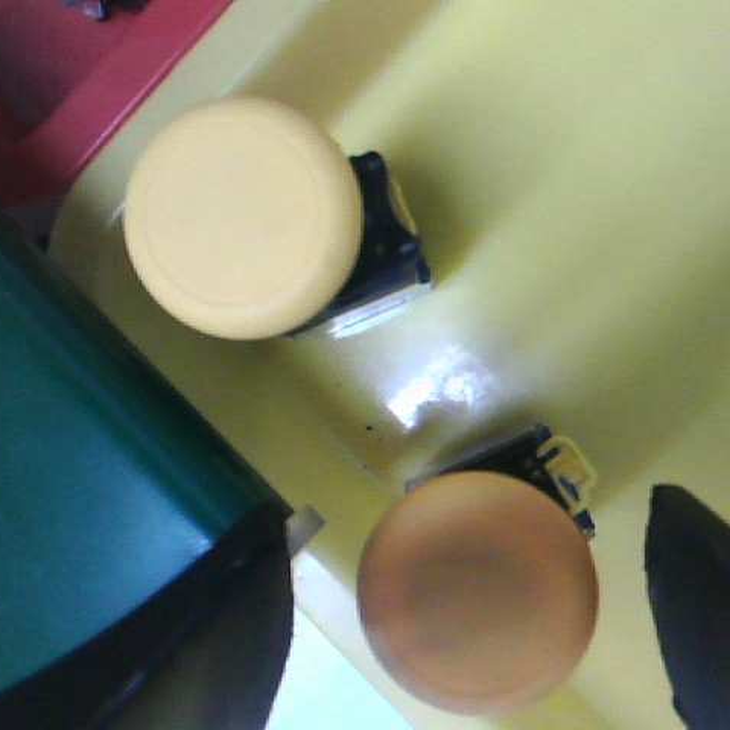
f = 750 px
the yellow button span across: 3.8 cm
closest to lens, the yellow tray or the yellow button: the yellow button
